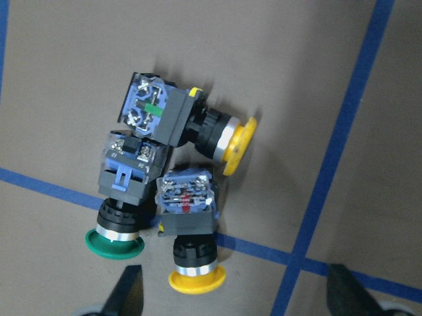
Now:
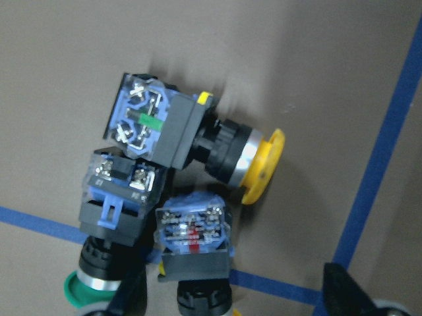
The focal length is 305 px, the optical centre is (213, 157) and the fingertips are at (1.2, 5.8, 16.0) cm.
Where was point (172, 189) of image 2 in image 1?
[171, 164]
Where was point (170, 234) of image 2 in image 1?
[167, 197]
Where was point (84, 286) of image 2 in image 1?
[101, 237]
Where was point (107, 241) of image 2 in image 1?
[120, 201]
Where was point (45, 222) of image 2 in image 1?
[69, 192]
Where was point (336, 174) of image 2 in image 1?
[302, 155]
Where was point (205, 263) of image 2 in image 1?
[194, 221]
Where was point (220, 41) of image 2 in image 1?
[210, 48]
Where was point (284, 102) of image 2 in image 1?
[260, 97]
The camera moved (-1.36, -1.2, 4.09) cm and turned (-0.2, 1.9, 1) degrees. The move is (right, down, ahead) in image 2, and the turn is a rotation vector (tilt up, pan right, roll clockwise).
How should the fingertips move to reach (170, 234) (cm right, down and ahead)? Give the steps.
In image 1: (167, 197)
Lens distortion: small
With the camera's turn undone = (167, 197) rotated by (0.2, -1.9, -1) degrees = (157, 197)
Parallax in y = 197 - 234 = -37 px
Pixels from centre = 197 - 157 = 40 px
Depth = (focal length × move down - pixels from centre × move ahead) / parallax = (305 × (-1.2) - 40 × 4.09) / (-37) = (-366 - 163.6) / (-37) = -529.6 / (-37) = 14.3 cm
Right of the camera = (x - centre x) × depth / focal length = (170 - 213) × 14.3 / 305 = -2.0 cm
Down from the camera = (y - centre y) × depth / focal length = (234 - 157) × 14.3 / 305 = 3.6 cm
Offset = (right, down, depth) - fingertips = (-2.0, 3.6, 14.3) - (1.2, 5.8, 16.0) = (-3.2, -2.2, -1.7) cm
Is that point where the fingertips would close? no
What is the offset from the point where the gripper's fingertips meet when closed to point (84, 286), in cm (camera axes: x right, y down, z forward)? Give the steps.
In image 1: (101, 237)
Lens distortion: small
With the camera's turn undone = (101, 237) rotated by (0.2, -1.9, -1) degrees = (91, 239)
Parallax in y = 239 - 286 = -47 px
Pixels from centre = 239 - 157 = 82 px
Depth = (focal length × move down - pixels from centre × move ahead) / parallax = (305 × (-1.2) - 82 × 4.09) / (-47) = (-366 - 335.38) / (-47) = -701.38 / (-47) = 14.9 cm
Right of the camera = (x - centre x) × depth / focal length = (84 - 213) × 14.9 / 305 = -6.3 cm
Down from the camera = (y - centre y) × depth / focal length = (286 - 157) × 14.9 / 305 = 6.3 cm
Offset = (right, down, depth) - fingertips = (-6.3, 6.3, 14.9) - (1.2, 5.8, 16.0) = (-7.5, 0.5, -1.1) cm
Is that point where the fingertips would close? no
